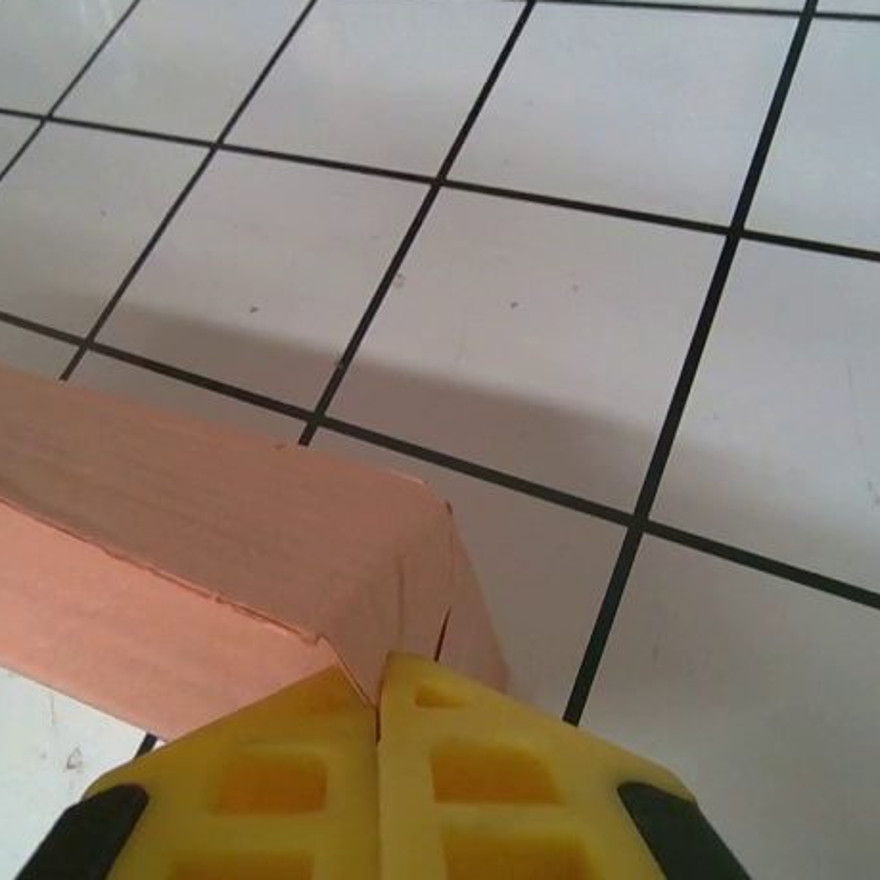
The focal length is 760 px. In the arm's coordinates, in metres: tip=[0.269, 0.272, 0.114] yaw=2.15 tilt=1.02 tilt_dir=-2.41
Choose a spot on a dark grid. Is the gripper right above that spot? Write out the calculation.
Dark grid: at (639, 524)
Going straight down, the gripper lands at: (376, 707)
Error right in the image ≈ 0.046 m
Error up in the image ≈ 0.061 m
Image right, in the arm's axes = (cos(yaw), sin(yaw)) = (cos(2.15), sin(2.15)) = (-0.547, 0.837)
Image up, in the arm's axes = (-sin(yaw), cos(yaw)) = (-0.837, -0.547)
Move = error right × image right + error up × image up = 0.046 × (-0.547, 0.837) + 0.061 × (-0.837, -0.547) = (-0.076, 0.005) m
New position = tip + move = (0.269, 0.272) + (-0.076, 0.005) = (0.193, 0.277) m
Length of the move = √((-0.076)² + 0.005²) = 0.076 m
Lined up (within 0.02 m)? 0.076 ≥ 0.02, so no
